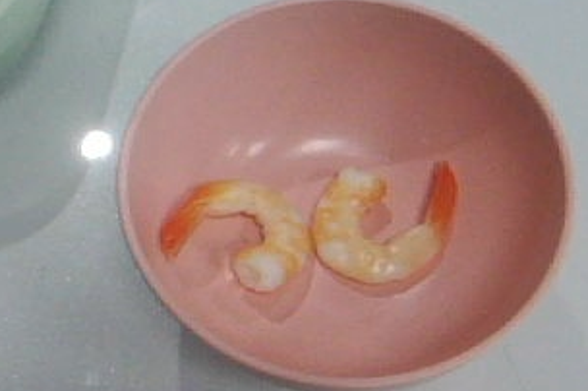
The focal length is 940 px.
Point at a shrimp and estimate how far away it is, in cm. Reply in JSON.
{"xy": [271, 262], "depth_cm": 31.6}
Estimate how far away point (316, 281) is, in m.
0.321
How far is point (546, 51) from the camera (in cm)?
37.7
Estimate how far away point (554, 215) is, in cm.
28.4
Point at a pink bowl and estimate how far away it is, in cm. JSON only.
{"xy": [310, 88], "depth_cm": 33.4}
